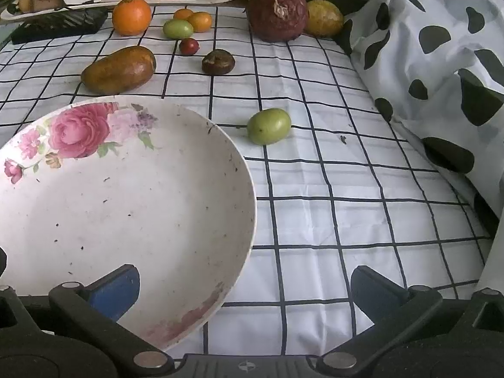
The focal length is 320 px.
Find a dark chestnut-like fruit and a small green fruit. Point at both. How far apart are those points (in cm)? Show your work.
Dark chestnut-like fruit: pixel (218, 62), depth ≈ 31.0 cm
Small green fruit: pixel (269, 126), depth ≈ 25.3 cm
Offset in the image plane ≈ 9.2 cm
Depth offset = 31.0 - 25.3 = 5.7 cm
Straight-line distance = √(offset in the image plane² + depth offset²) = √(9.2² + 5.7²) = 10.8 cm
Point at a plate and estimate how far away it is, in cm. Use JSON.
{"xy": [173, 217], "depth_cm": 20.9}
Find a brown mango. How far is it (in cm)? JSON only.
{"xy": [119, 70], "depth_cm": 26.8}
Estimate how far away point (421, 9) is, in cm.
32.1
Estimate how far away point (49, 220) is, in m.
0.194
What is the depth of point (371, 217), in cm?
23.4
